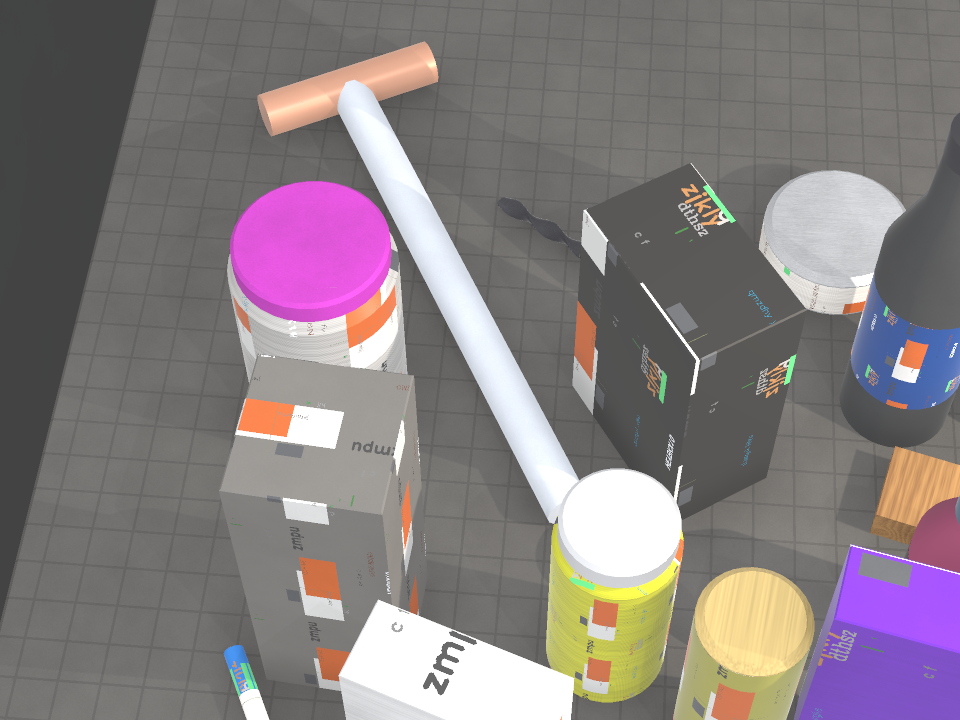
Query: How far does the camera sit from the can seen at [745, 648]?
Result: Maybe 31.9 in.
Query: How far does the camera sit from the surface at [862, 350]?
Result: Maybe 38.5 in.
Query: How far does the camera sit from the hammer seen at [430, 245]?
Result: Maybe 42.0 in.
